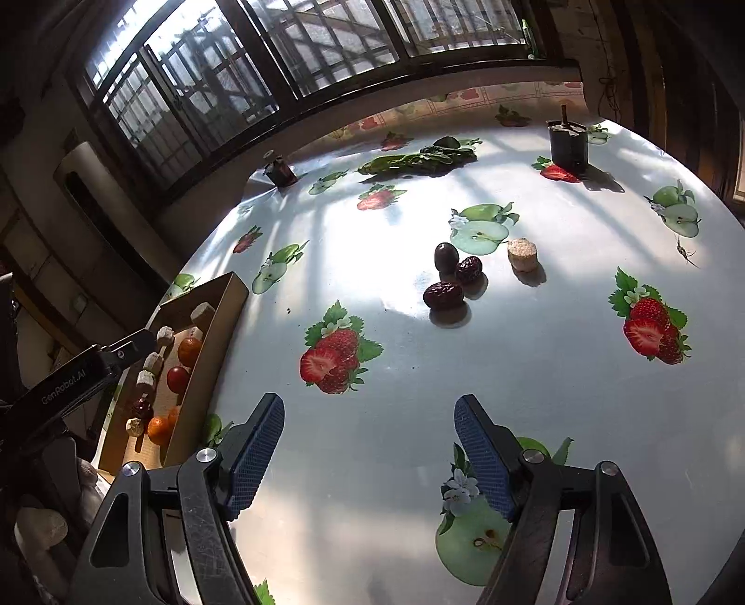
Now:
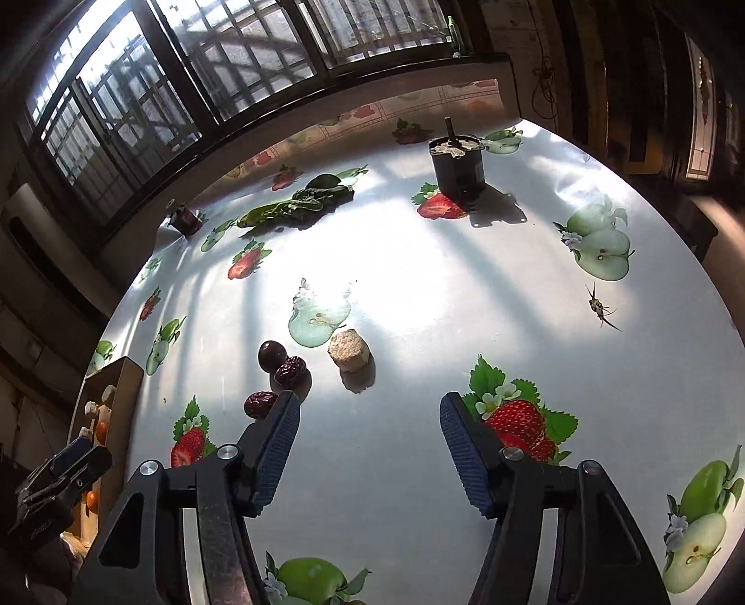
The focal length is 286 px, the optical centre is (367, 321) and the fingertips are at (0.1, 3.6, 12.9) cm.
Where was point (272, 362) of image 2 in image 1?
[448, 261]
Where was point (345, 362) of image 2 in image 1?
[525, 259]
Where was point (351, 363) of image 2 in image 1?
[528, 262]
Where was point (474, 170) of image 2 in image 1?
[583, 149]
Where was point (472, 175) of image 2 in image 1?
[581, 153]
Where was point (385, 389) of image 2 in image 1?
[557, 284]
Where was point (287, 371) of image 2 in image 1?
[472, 265]
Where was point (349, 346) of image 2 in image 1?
[526, 248]
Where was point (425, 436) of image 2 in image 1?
[597, 317]
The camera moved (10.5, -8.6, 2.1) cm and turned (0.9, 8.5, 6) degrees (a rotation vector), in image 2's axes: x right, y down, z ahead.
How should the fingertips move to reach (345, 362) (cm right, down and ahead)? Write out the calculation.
Same point in image 1: (525, 259)
Lens distortion: too large to triangulate
Estimated depth ~ 19.6 cm
Right of the camera = (x - centre x) * depth / focal length = (345 - 367) * 19.6 / 286 = -1.5 cm
Down from the camera = (y - centre y) * depth / focal length = (362 - 321) * 19.6 / 286 = 2.8 cm
Offset = (right, down, depth) - fingertips = (-1.5, 2.8, 19.6) - (0.1, 3.6, 12.9) = (-1.6, -0.8, 6.7) cm
Would closing now pinch that exact spot? no
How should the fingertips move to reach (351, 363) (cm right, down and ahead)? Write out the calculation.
Same point in image 1: (528, 262)
Lens distortion: too large to triangulate
Estimated depth ~ 19.8 cm
Right of the camera = (x - centre x) * depth / focal length = (351 - 367) * 19.8 / 286 = -1.1 cm
Down from the camera = (y - centre y) * depth / focal length = (363 - 321) * 19.8 / 286 = 2.9 cm
Offset = (right, down, depth) - fingertips = (-1.1, 2.9, 19.8) - (0.1, 3.6, 12.9) = (-1.2, -0.7, 6.9) cm
Would closing now pinch that exact spot? no
